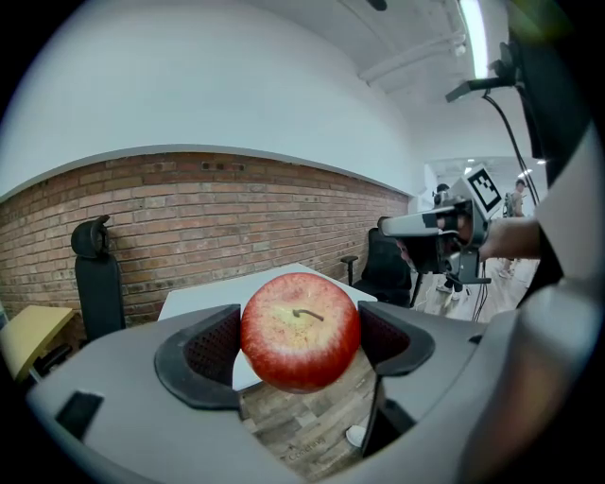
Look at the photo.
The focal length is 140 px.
Q1. Locate the brick wall with one point.
A1. [188, 226]

Q2. How far are the white table at pixel [198, 302] and the point at [427, 283] from each other? [cm]
A2. About 292.0 cm.

Q3. What's the straight distance from the point at [306, 271] over to the red apple at pixel [301, 331]? [cm]
A3. About 75.2 cm.

